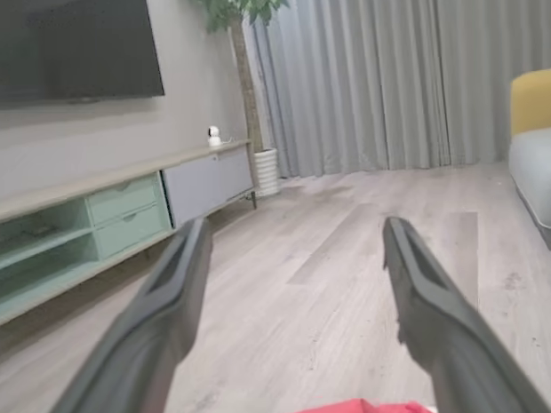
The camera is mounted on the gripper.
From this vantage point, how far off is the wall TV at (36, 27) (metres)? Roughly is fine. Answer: 1.92
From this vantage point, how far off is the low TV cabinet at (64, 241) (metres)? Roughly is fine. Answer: 1.75
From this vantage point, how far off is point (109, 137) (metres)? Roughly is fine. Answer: 2.40
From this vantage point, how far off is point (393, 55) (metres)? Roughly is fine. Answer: 3.50
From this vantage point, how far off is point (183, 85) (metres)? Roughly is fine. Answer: 2.97
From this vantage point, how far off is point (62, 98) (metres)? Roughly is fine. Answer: 2.03
